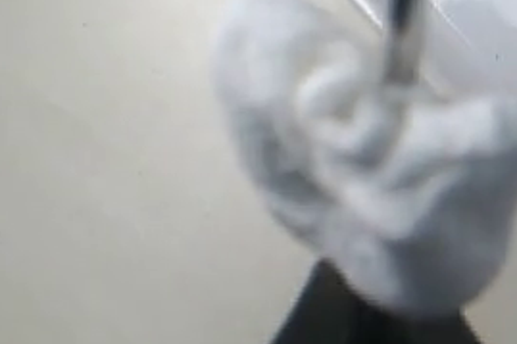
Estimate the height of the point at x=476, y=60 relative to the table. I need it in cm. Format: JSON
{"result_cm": 0.0}
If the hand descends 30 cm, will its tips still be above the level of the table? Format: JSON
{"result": false}
